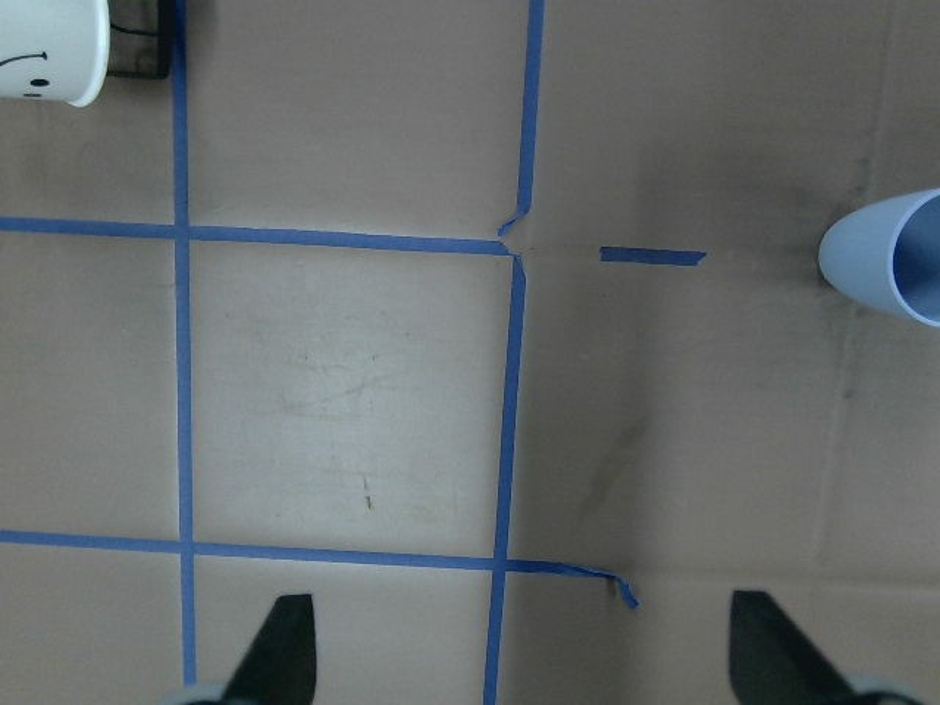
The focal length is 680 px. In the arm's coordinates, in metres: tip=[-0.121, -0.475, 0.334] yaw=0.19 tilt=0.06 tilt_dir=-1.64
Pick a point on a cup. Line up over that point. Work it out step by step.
Cup: at (887, 272)
Spot straight below the gripper: (498, 356)
Offset right in the picture: about 0.215 m
Offset up in the picture: about 0.065 m
Picture right, in the arm's axes = (cos(yaw), sin(yaw)) = (cos(0.19), sin(0.19)) = (0.982, 0.189)
Picture up, in the arm's axes = (-sin(yaw), cos(yaw)) = (-0.189, 0.982)
Move = offset right * picture right + offset up * picture up = 0.215 * (0.982, 0.189) + 0.065 * (-0.189, 0.982) = (0.199, 0.104) m
Goal = tip + move = (-0.121, -0.475) + (0.199, 0.104) = (0.078, -0.371) m
Length of the move = sqrt(0.199^2 + 0.104^2) = 0.225 m
Already lined up (within 0.02 m)? 0.225 >= 0.02, so no
